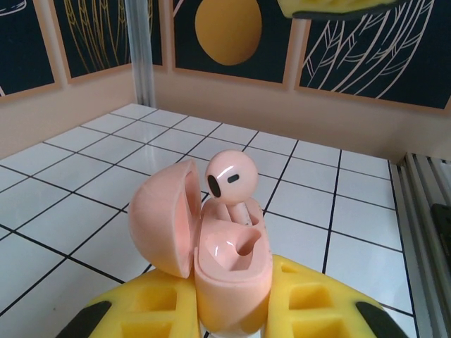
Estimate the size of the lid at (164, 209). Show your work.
True span ≈ 2.9 cm
Opposite edges: (160, 269), (168, 167)
Span in the image = √((168 − 160)² + (269 − 167)²) = 102 px
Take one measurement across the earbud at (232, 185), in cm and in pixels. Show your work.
True span ≈ 1.4 cm
Opposite edges: (207, 182), (254, 189)
Span in the image = √((254 − 207)² + (189 − 182)²) = 48 px
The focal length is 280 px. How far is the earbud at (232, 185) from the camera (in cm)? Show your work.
Depth = focal length × true span ÷ span in the image = 280 × 1.4 ÷ 48 = 8.2 cm
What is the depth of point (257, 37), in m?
0.668
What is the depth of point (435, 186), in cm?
53.0
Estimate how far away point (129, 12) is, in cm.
72.7
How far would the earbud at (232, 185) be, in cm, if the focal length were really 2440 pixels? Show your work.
Depth = focal length × true span ÷ span in the image = 2440 × 1.4 ÷ 48 = 71.2 cm
